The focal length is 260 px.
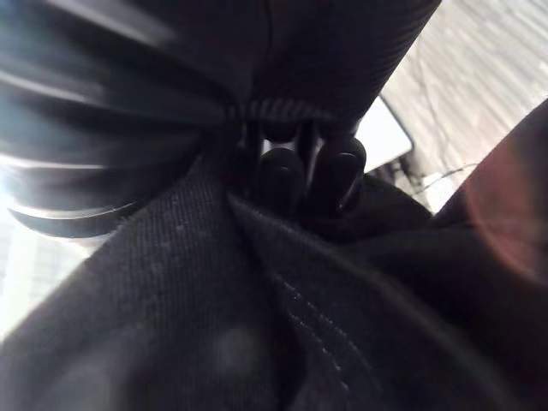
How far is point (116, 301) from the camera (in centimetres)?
4.8

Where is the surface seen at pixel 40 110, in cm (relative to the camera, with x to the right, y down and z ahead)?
(-6.6, -3.1, 7.5)

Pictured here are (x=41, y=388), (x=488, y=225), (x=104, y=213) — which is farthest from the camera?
(x=488, y=225)

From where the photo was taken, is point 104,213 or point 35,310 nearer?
point 35,310

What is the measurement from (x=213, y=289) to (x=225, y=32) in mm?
45

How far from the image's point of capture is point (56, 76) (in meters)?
0.069

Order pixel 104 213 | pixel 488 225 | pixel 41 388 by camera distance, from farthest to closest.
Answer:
pixel 488 225 → pixel 104 213 → pixel 41 388

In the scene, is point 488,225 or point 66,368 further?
point 488,225

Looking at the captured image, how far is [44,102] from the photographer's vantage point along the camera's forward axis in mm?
74

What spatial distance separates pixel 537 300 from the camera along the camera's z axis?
2.91 inches

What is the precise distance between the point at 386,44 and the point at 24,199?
0.481 ft

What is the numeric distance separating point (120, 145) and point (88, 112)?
0.045ft

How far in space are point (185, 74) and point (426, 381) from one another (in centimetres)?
6.8

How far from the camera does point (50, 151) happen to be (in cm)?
8.7

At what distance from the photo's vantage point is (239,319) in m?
0.046

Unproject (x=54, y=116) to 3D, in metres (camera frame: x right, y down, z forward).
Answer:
(-0.063, -0.029, 0.077)

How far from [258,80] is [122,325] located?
0.060 m

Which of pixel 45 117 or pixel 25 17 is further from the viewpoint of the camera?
pixel 45 117

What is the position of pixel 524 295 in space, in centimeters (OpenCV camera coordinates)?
(9.0, 2.8, 9.0)

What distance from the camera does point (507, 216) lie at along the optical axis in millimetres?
120

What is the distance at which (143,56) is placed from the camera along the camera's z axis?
0.204 ft

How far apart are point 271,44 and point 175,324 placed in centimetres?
6.5

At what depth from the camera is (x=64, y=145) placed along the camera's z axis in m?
0.082
